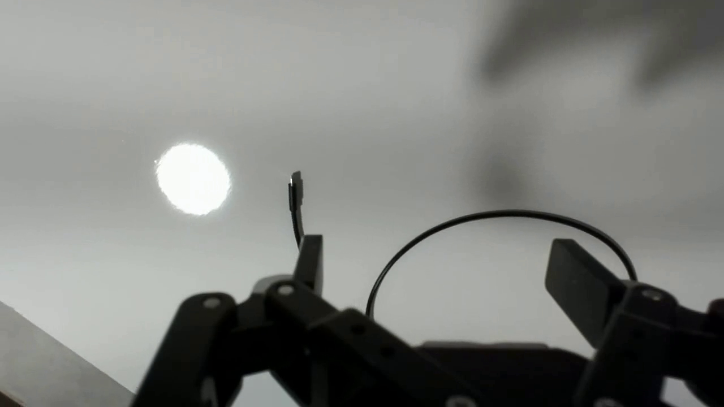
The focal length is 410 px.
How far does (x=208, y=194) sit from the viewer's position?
30.4 cm

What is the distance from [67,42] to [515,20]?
0.931ft

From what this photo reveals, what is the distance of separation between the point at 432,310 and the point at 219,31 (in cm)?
25.3

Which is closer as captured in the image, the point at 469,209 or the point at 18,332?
the point at 469,209

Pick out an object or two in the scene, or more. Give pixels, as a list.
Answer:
- cable (512, 214)

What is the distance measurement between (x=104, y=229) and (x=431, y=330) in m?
0.270

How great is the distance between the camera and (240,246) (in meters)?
0.320

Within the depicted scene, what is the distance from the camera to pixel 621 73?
25.5 cm

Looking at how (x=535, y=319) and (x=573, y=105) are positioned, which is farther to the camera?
(x=535, y=319)

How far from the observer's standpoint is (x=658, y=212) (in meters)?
0.288

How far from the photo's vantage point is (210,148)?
11.45 inches

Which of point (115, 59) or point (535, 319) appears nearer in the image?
point (115, 59)

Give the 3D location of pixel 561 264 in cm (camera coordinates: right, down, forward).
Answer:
(7.2, 2.1, 15.1)

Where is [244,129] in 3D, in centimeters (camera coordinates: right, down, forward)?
(-8.1, -5.2, 28.5)

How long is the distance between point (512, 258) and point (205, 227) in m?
0.232

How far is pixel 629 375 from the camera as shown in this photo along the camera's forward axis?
0.077 metres

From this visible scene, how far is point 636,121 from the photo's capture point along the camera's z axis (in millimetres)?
265

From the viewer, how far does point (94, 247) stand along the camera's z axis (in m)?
0.327
